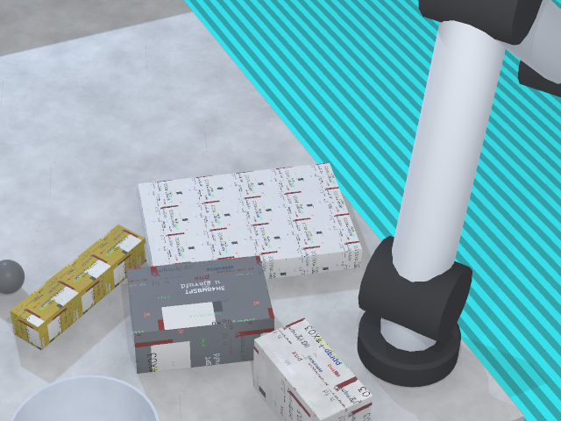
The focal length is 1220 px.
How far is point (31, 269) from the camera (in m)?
1.441
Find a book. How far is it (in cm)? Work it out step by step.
Position in the image: (252, 220)
Opposite edges: (146, 237), (349, 215)
Size in pixels = √((349 − 146)² + (237 − 215)²) = 204 px
Real size ≈ 24.8 cm
Distance = focal length × real size ÷ size in pixels = 1220 × 24.8 ÷ 204 = 148.3 cm
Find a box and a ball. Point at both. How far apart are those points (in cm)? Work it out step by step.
Box: at (198, 313), depth ≈ 130.2 cm
Ball: at (10, 276), depth ≈ 138.4 cm
Difference across the image ≈ 22.2 cm
Depth difference = 138.4 − 130.2 = 8.2 cm
Total distance = √(difference across the image² + depth difference²) = √(22.2² + 8.2²) = 23.7 cm
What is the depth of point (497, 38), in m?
1.115
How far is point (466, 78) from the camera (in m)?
1.138
